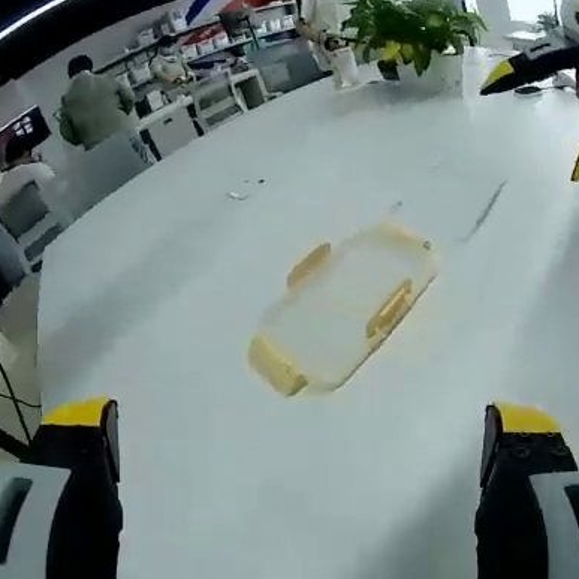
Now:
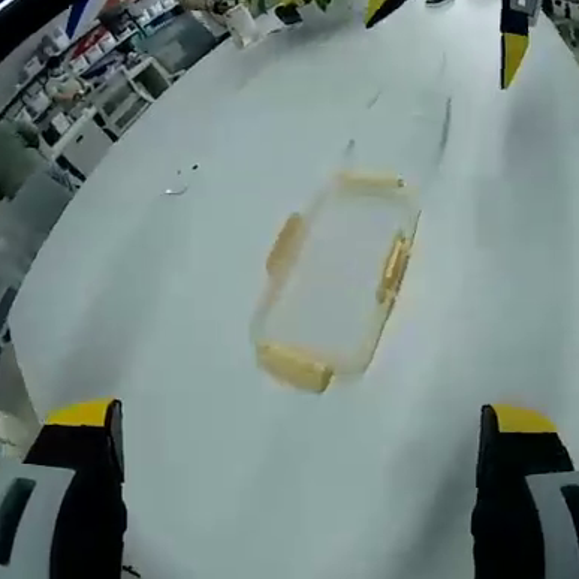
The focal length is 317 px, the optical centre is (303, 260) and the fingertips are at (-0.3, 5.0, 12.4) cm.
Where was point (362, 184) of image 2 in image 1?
[393, 237]
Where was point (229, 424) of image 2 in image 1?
[202, 399]
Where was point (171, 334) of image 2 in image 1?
[184, 313]
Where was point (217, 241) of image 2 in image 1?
[255, 249]
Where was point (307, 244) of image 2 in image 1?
[329, 272]
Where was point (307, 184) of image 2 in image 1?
[348, 225]
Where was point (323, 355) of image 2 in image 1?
[304, 366]
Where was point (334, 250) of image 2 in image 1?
[348, 284]
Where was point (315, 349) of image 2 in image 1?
[300, 359]
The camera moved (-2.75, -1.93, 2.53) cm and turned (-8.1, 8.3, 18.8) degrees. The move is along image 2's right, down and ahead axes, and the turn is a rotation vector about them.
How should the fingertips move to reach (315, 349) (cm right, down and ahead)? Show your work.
Same point in image 1: (300, 359)
Lens distortion: small
Without the rotation = (300, 359) rotated by (8.1, -8.3, -18.8) degrees = (280, 316)
Shift in x = 280 - 315 = -35 px
Pixels from centre = 280 - 303 = -23 px
Depth = (focal length * move right - pixels from centre * move ahead) / shift = (317 * (-2.75) - (-23) * 2.53) / (-35) = (-871.75 - (-58.19)) / (-35) = -813.56 / (-35) = 23.2 cm
Right of the camera: about 0.9 cm
Down from the camera: about 6.8 cm
Offset = (right, down, depth) - fingertips = (0.9, 6.8, 23.2) - (-0.3, 5.0, 12.4) = (1.2, 1.8, 10.8) cm
Between the fingers? no
